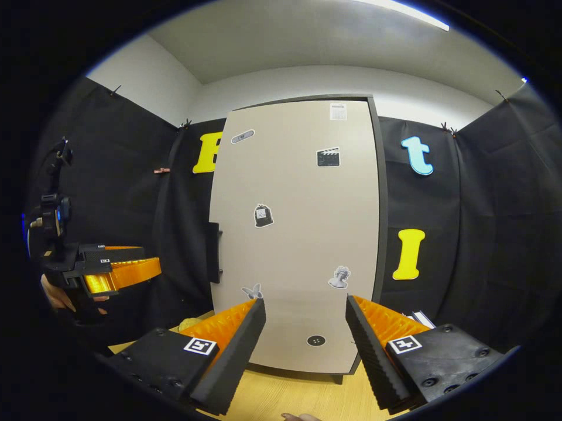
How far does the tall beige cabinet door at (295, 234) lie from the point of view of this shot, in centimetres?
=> 30.8 cm
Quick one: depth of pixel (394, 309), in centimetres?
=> 65.6 cm
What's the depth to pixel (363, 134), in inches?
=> 11.4 in
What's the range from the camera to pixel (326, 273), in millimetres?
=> 282 mm
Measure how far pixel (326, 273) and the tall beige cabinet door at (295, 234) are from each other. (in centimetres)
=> 9.1 cm
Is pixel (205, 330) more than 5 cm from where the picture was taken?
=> Yes
